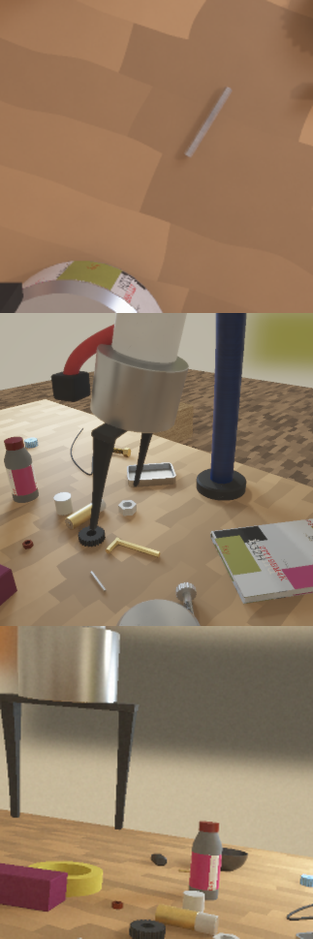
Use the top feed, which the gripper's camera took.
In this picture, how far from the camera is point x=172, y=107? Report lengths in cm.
Roughly 23.1 centimeters.

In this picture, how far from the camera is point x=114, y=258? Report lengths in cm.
Roughly 24.2 centimeters.

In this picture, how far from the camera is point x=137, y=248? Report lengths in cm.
Roughly 24.0 centimeters.

